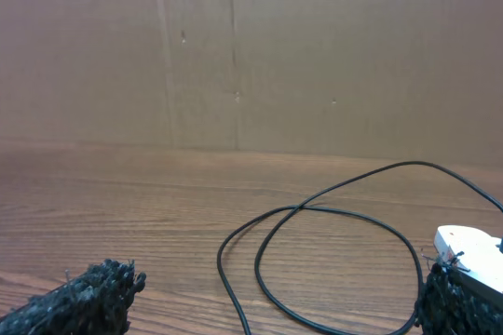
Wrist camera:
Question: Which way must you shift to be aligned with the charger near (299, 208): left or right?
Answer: Right

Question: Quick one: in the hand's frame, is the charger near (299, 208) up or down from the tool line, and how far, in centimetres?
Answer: Down by 17.7 centimetres

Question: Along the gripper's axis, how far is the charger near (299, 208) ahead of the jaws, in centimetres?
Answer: 31.7 centimetres

